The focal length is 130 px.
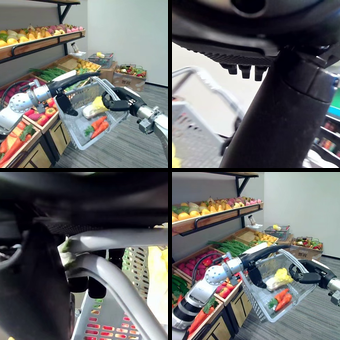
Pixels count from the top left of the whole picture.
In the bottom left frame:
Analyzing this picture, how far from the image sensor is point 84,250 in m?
0.08

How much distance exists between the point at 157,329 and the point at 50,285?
0.196 ft

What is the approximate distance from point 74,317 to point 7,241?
0.06 m

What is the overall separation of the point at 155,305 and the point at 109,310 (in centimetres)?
8.8

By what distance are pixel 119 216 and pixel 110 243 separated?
0.057 ft

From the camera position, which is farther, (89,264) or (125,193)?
(89,264)

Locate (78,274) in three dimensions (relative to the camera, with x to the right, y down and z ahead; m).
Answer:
(-0.003, 0.011, 0.085)

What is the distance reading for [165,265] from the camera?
0.22 m

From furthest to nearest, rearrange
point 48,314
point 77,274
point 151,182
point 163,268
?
point 163,268, point 77,274, point 48,314, point 151,182

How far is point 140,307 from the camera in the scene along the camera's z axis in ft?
0.23

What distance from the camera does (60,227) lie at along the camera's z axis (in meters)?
0.07

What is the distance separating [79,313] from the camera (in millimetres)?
256

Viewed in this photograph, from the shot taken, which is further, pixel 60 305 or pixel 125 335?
pixel 125 335

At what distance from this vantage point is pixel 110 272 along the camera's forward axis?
0.248 feet

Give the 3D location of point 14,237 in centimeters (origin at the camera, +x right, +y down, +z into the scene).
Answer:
(-2.7, -0.7, 5.5)

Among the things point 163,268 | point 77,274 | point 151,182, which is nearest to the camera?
point 151,182

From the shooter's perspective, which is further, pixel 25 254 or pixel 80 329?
pixel 80 329

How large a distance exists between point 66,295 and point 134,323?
0.133 feet

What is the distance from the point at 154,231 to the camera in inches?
2.63

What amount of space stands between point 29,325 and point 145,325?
58 mm

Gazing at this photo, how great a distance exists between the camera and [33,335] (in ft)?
0.22

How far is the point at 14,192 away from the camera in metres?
0.05

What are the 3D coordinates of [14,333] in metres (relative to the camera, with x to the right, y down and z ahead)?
(-0.032, 0.036, 0.067)
